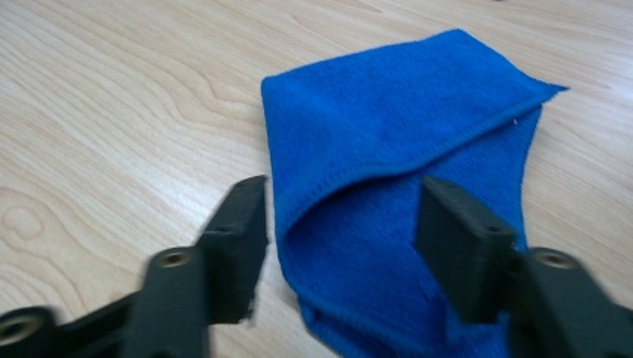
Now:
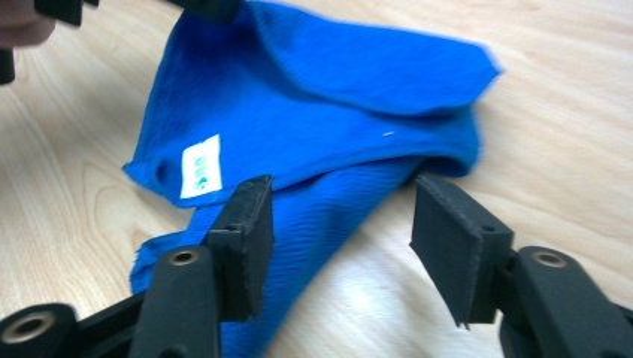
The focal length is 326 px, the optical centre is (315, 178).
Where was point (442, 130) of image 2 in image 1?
moved
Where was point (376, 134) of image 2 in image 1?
moved
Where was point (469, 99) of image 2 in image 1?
moved
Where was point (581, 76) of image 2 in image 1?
[321, 32]
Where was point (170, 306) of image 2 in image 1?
on the gripper
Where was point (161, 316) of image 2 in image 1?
on the gripper
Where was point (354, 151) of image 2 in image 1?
moved
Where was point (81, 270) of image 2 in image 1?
out of view
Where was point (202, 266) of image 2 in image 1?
on the gripper
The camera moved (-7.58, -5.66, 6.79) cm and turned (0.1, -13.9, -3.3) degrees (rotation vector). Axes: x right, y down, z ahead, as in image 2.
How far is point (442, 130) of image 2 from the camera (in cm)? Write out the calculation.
Same point in image 1: it moved, so can't triangulate
Depth by eye: about 12.8 cm
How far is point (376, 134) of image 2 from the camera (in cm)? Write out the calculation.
Same point in image 1: it moved, so can't triangulate
Depth by eye: about 13.9 cm
